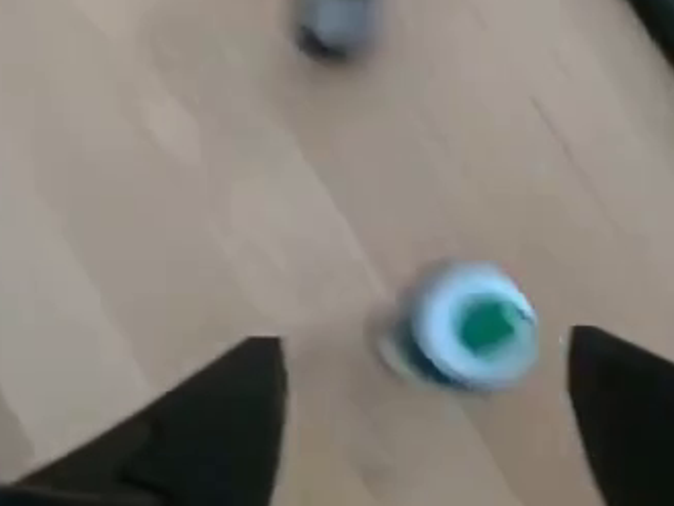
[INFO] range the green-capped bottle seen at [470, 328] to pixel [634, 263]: 13.5 cm.
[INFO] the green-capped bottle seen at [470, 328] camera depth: 16.3 cm.
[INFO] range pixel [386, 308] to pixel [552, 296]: 6.7 cm.
